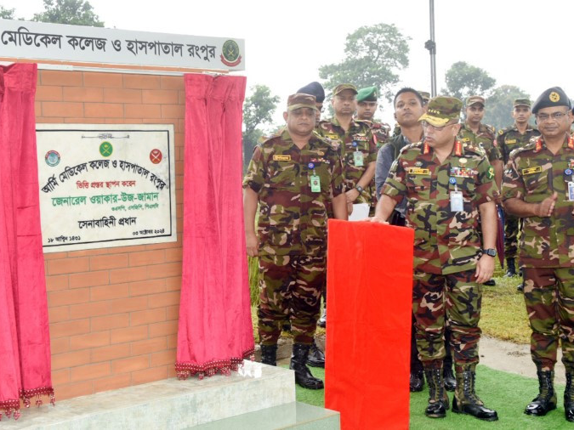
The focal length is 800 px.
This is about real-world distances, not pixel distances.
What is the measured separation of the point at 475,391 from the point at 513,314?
3002mm

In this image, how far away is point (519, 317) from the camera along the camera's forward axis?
852 centimetres

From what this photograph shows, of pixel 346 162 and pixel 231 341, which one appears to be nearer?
pixel 231 341

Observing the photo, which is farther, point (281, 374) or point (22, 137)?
point (281, 374)

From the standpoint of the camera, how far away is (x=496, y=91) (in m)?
73.1

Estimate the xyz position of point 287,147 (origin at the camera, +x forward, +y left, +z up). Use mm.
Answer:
(5892, -6, 500)

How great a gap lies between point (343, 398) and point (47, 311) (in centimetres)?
191

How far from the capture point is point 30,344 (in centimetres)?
381

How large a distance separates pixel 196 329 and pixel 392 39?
62.1 meters

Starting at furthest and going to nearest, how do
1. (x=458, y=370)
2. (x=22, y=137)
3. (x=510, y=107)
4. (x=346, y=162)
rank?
1. (x=510, y=107)
2. (x=346, y=162)
3. (x=458, y=370)
4. (x=22, y=137)

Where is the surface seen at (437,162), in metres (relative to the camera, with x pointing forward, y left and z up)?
(5.33, -1.00, 0.35)

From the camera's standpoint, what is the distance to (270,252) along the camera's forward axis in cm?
591

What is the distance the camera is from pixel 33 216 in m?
3.79

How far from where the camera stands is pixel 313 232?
5.88 meters

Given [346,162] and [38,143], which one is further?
[346,162]

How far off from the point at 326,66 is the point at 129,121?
59.7 meters

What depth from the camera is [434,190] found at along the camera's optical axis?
5297 mm

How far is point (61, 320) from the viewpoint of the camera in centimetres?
401

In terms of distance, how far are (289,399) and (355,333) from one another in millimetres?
555

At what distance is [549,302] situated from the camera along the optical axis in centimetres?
533

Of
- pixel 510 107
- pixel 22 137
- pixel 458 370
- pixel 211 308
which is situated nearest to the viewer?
pixel 22 137

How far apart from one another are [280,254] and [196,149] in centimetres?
170

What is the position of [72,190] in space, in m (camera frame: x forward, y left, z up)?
(4.03, 1.09, 0.12)
